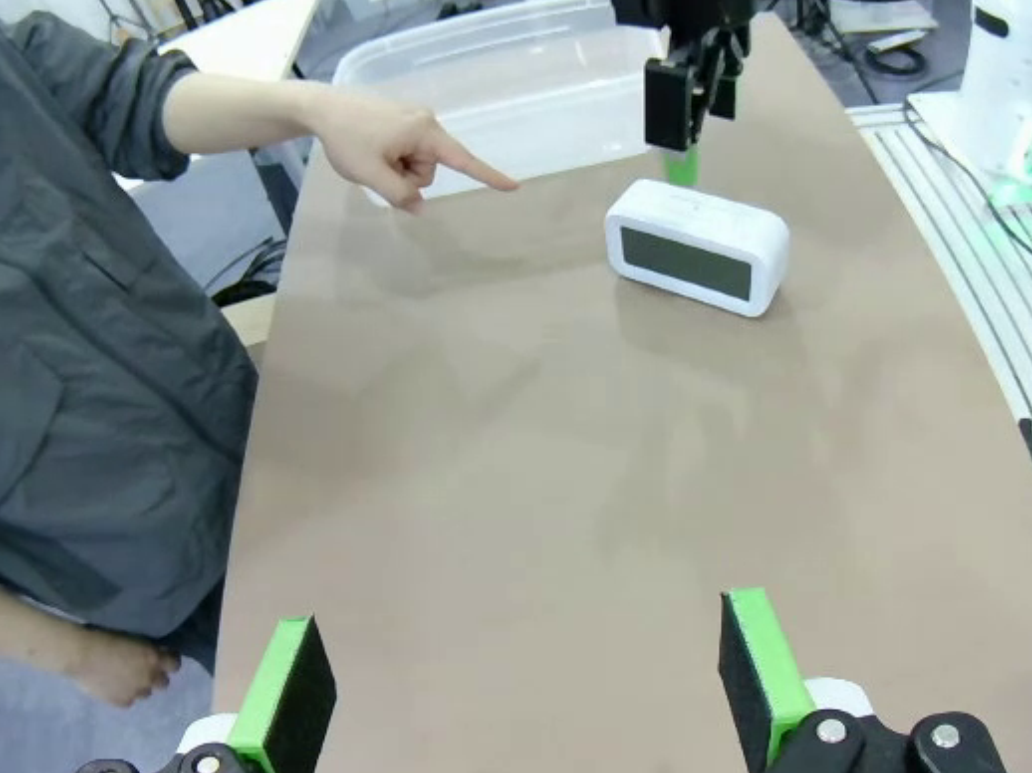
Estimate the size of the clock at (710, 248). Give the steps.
Real size ≈ 14.1 cm
Edges: (606, 215), (783, 272)
Apparent size = √((783 - 606)² + (272 - 215)²) = 186 px
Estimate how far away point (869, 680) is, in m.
0.378
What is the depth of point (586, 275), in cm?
59.9
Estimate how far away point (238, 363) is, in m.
0.682
